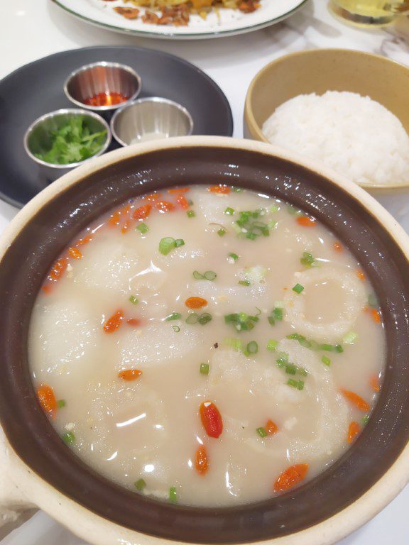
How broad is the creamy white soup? approximately 6.7 inches
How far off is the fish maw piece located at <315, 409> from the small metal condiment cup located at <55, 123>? approximately 11.5 inches
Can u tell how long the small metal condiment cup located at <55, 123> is approximately 2.4 inches
